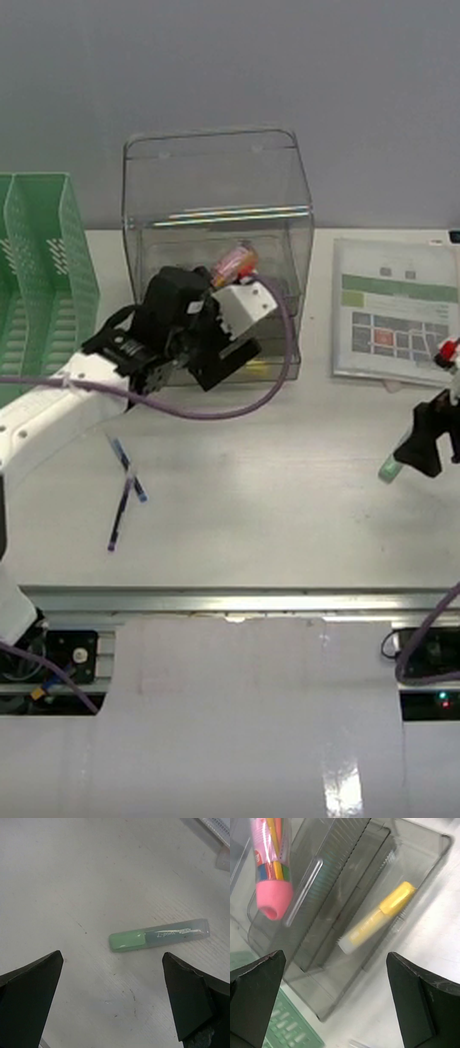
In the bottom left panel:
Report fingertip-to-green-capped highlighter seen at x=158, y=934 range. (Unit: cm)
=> 8.9 cm
